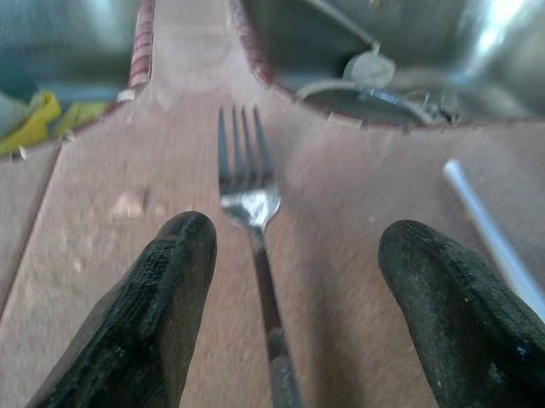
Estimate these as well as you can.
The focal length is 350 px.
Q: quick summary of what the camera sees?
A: A metal fork lies on a worn brownish counter between two dark gripper fingers, with two metal sink basins behind it.
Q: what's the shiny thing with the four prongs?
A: It's a metal fork.
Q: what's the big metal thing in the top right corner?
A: It's a sink basin with some items in it.
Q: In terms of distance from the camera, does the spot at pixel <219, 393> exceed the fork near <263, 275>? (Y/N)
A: N
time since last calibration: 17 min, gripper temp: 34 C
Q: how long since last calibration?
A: It's been 17 minutes since the last calibration.
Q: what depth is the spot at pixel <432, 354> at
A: around 7.6 centimetres
